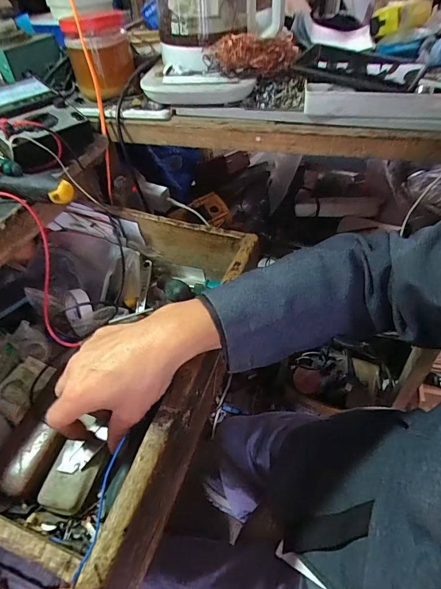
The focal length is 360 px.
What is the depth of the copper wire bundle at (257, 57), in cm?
50.7
